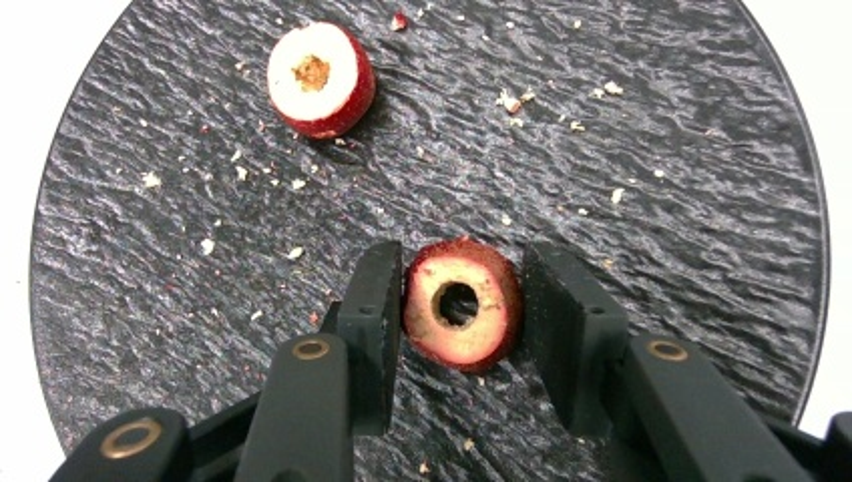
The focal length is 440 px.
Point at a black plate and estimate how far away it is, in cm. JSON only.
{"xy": [652, 151], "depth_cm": 10.4}
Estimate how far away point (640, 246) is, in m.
0.104
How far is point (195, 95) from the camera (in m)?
0.137
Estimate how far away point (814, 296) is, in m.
0.088
